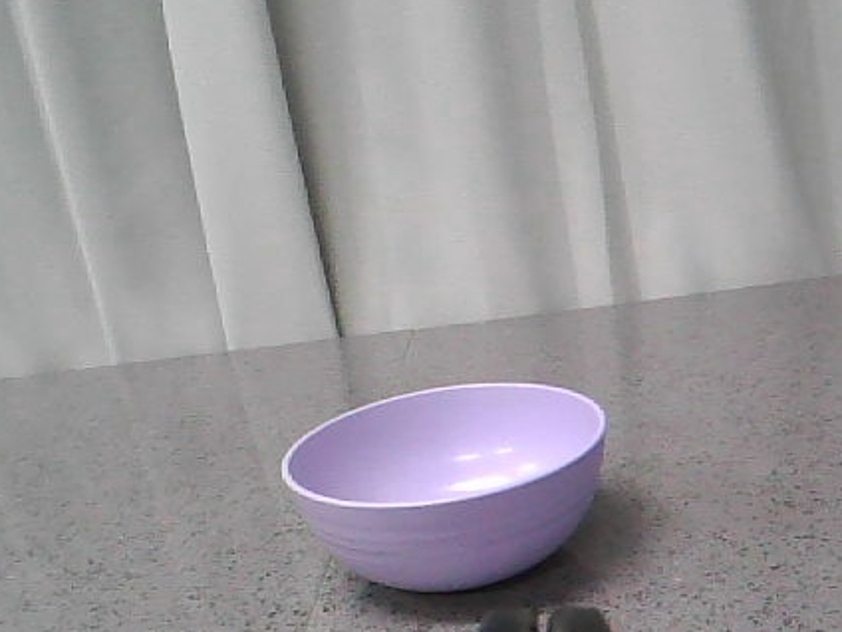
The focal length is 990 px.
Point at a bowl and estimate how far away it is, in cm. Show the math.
Pixel: (513, 495)
Opposite edges: (299, 510), (598, 467)
Size in pixels = √((598 − 299)² + (510 − 467)²) = 302 px
Real size ≈ 11.5 cm
Depth = focal length × real size ÷ size in pixels = 990 × 11.5 ÷ 302 = 37.7 cm
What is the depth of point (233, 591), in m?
0.433
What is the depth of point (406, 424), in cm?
46.3
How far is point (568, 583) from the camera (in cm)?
40.2
